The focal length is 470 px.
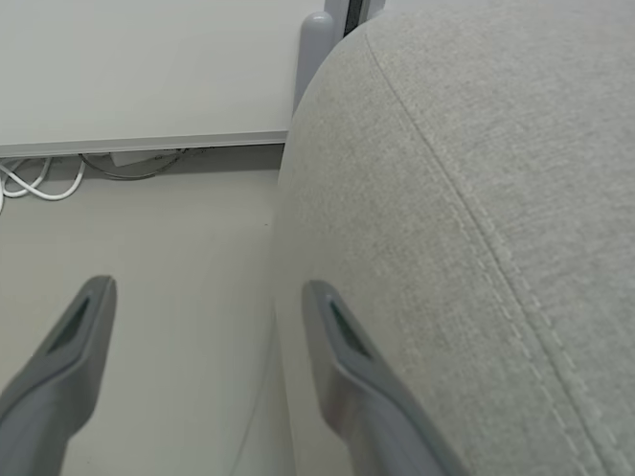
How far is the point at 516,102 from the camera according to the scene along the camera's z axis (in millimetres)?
214

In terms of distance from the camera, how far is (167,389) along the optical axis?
1.494 feet

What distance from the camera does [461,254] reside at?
173 millimetres

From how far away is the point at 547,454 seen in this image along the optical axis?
126 millimetres

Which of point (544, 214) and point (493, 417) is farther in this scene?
point (544, 214)

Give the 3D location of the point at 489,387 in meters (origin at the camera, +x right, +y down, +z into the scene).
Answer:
(0.048, 0.043, 0.144)

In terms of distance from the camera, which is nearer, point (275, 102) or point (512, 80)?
point (512, 80)

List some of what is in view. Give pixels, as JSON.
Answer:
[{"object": "looped white cable", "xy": [5, 191]}]

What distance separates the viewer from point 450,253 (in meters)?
0.176

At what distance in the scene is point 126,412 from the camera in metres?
0.429

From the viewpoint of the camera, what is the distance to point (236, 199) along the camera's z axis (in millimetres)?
687

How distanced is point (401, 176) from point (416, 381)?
89 mm

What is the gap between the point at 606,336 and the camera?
0.136 m

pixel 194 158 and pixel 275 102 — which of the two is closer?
pixel 275 102

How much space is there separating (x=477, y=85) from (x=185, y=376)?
38.1 cm

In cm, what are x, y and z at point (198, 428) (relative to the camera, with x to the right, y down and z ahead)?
(-11.4, 18.6, 43.2)

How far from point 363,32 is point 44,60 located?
429mm

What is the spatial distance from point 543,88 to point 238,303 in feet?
1.327
